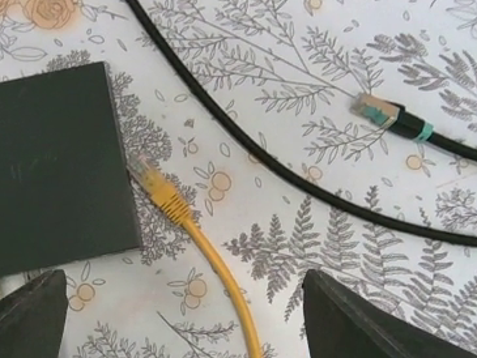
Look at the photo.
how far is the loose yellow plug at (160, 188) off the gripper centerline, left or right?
1.4 cm left
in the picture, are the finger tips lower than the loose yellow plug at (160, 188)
Yep
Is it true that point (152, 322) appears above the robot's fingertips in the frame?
Nope
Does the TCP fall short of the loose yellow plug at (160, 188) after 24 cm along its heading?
Nope
